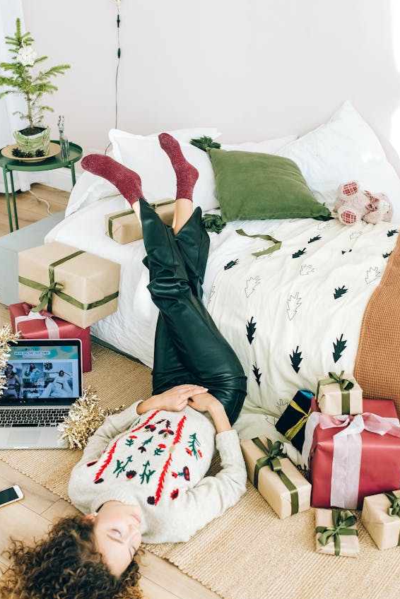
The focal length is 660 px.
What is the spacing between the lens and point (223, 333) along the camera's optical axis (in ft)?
7.15

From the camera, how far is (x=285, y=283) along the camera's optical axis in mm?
2129

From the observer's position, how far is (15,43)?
9.33 ft

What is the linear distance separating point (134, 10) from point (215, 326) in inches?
76.1

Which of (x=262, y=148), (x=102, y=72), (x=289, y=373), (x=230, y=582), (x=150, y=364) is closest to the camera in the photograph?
(x=230, y=582)

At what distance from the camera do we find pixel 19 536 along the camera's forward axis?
1770mm

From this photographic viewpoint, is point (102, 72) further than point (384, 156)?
Yes

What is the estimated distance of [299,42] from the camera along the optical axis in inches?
113

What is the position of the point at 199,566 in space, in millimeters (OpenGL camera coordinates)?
(-1, -683, -1693)

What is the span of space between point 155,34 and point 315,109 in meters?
0.93

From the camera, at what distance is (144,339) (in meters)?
2.39

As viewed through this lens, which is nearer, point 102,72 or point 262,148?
point 262,148

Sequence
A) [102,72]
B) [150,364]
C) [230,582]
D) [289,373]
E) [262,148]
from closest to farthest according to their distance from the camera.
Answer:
[230,582]
[289,373]
[150,364]
[262,148]
[102,72]

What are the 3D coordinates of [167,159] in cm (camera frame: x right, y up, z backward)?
(-13, 58, -271)

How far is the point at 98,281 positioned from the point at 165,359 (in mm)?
382

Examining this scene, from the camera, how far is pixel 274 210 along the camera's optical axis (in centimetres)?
253

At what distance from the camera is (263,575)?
1.67 m

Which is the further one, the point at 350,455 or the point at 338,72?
the point at 338,72

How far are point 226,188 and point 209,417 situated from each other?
38.9 inches

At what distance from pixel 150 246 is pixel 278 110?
4.14 ft

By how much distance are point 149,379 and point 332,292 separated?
762 millimetres

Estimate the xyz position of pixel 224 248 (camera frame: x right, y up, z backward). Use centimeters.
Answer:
(9, 18, -236)

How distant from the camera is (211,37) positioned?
121 inches
